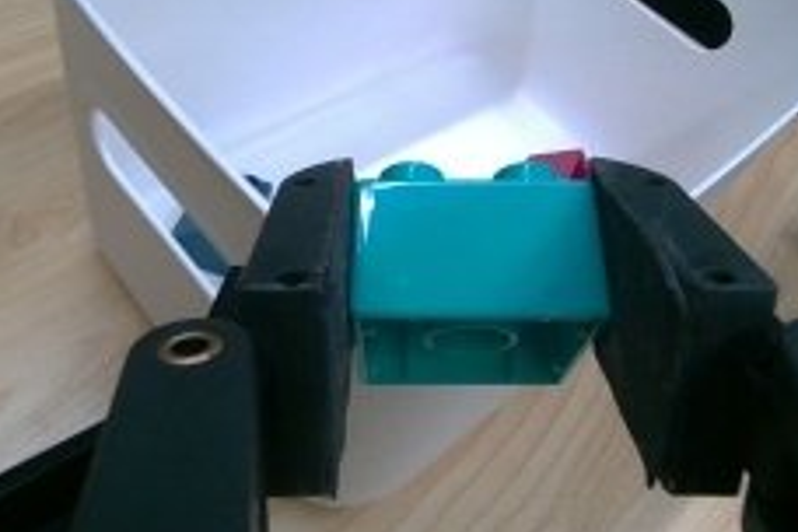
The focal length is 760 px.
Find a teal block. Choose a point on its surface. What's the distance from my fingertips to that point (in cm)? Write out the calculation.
Where the fingertips would meet: pixel (461, 233), depth ≈ 11.4 cm
Teal block: pixel (481, 306), depth ≈ 9.2 cm
Forward = object depth - fingertip depth = 9.2 - 11.4 = -2.2 cm
Right of the fingertips ≈ 0.1 cm
Down from the fingertips ≈ 0.7 cm
Straight-line distance = √(forward² + right² + down²) = √((-2.2)² + 0.1² + 0.7²) = 2.3 cm
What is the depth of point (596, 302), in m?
0.092
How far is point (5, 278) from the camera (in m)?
0.292
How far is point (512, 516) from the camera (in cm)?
28.0
